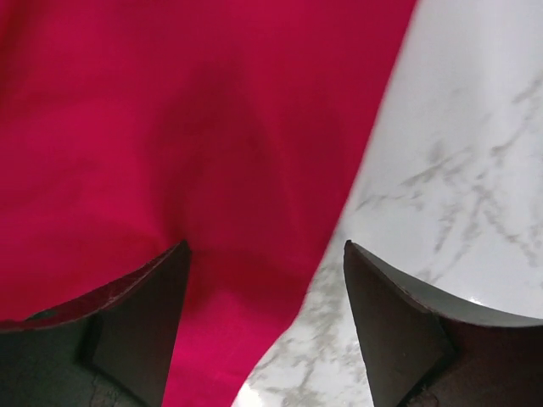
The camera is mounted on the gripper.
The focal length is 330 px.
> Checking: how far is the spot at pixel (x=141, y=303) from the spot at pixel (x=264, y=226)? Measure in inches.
Approximately 2.7 inches
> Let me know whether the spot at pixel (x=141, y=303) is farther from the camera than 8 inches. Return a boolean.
False
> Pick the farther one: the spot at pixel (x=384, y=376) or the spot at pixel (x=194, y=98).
The spot at pixel (x=194, y=98)
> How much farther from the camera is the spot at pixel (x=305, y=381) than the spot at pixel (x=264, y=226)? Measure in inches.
Approximately 1.0 inches
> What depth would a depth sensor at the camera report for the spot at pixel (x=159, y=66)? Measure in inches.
Approximately 5.2 inches
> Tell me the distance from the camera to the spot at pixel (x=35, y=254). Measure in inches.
Approximately 5.8 inches
